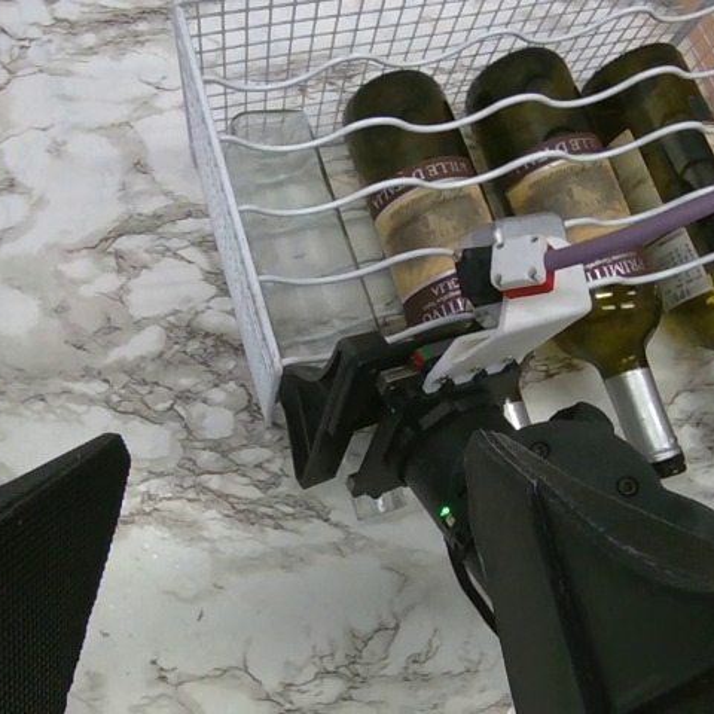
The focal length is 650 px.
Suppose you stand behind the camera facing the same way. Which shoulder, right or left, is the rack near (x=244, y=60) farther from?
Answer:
right
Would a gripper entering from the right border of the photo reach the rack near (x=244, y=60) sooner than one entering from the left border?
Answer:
no
